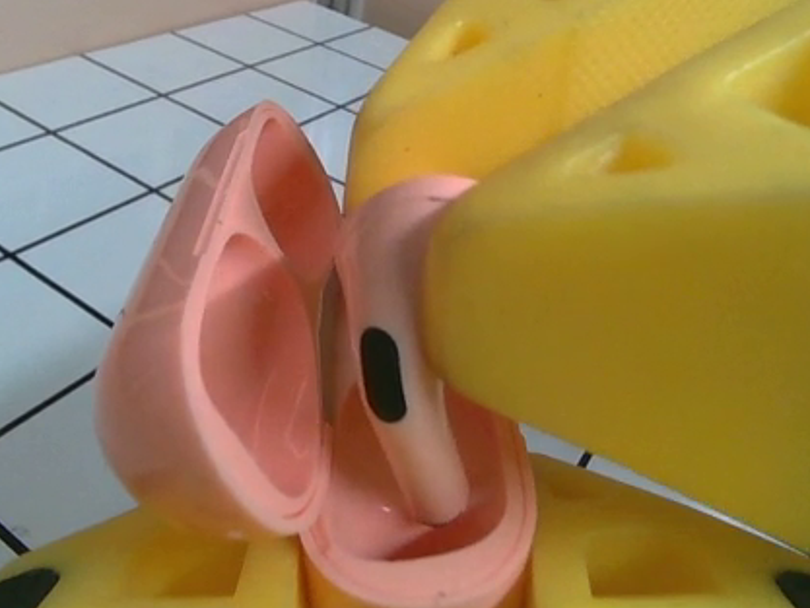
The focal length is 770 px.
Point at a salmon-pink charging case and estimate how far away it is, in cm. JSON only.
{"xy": [218, 438], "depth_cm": 5.5}
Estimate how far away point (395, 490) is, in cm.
7.1
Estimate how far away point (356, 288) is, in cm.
6.3
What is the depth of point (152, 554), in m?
0.07
